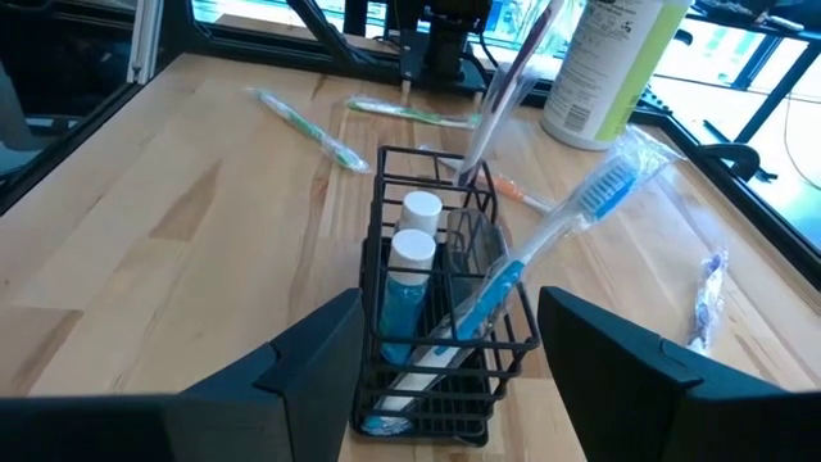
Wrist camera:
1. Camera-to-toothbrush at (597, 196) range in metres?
0.167 meters
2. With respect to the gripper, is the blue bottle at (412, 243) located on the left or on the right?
left
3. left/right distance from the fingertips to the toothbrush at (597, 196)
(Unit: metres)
right 0.061 meters
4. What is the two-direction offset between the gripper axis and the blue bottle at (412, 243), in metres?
left 0.014 meters, down 0.026 meters
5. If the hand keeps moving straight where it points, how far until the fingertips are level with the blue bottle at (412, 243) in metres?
0.103 meters
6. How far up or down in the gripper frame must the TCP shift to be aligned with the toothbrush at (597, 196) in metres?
up 0.010 meters
